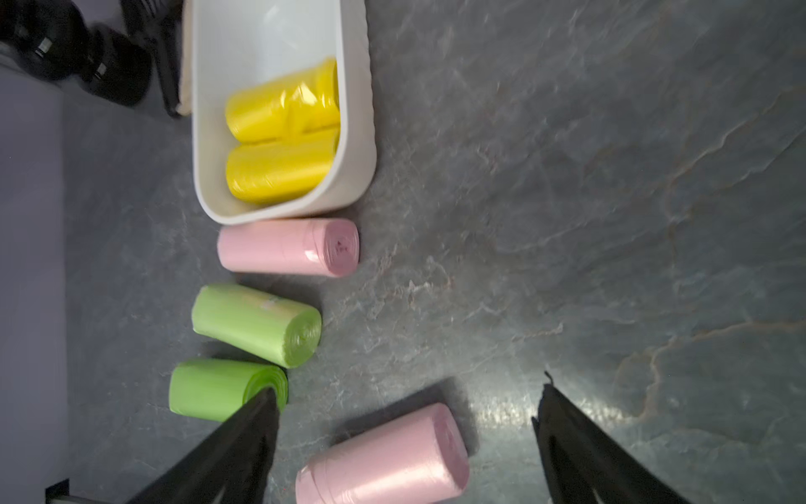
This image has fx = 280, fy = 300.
Q: Tell me which is farther from the gripper's fingertips, the green roll at (273, 326) or the white plastic storage box at (256, 39).
A: The white plastic storage box.
Q: Would the pink trash-bag roll at (292, 245) require a move to the left to line up with the stationary gripper? (Y/N)
A: N.
Q: Image-space vertical direction needed to move the green roll at (273, 326) onto the pink trash-bag roll at (292, 245): up or down?
A: Up.
